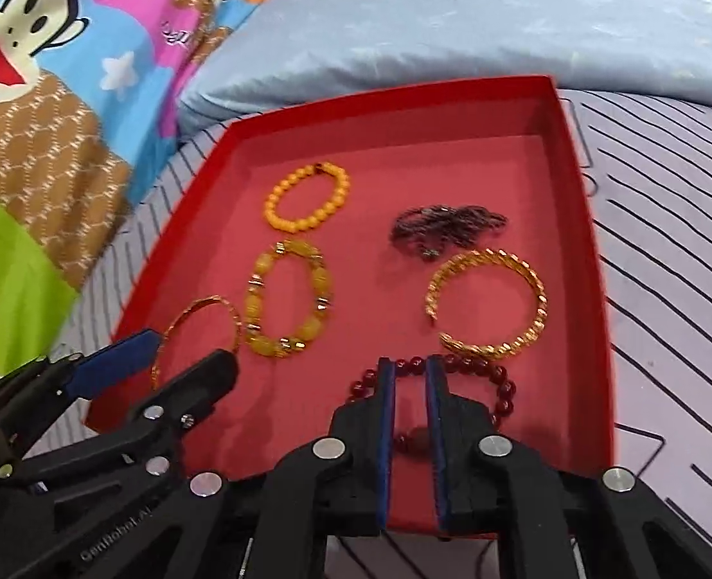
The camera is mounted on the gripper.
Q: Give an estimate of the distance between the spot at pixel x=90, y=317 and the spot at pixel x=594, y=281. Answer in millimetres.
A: Roughly 380 millimetres.
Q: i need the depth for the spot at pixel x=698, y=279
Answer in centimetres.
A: Roughly 14.8 centimetres.
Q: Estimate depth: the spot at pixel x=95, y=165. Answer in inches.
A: Roughly 14.1 inches.
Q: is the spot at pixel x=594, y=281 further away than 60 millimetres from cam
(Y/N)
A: Y.
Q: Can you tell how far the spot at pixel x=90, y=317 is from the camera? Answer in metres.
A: Roughly 0.307 metres.
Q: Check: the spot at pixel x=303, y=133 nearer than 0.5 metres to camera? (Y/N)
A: Y.
